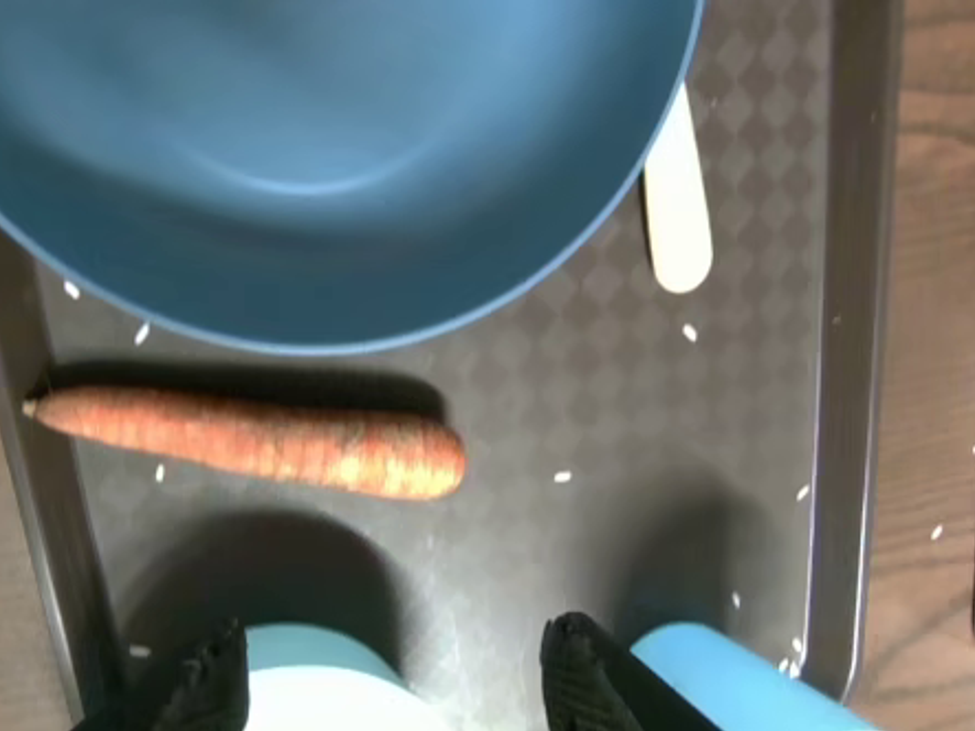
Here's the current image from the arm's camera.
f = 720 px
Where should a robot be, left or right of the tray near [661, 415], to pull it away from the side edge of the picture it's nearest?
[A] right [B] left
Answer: [B] left
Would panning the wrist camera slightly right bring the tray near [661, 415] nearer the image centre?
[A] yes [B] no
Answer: [A] yes
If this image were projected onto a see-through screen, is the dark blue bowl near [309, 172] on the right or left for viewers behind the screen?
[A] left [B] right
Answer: [B] right
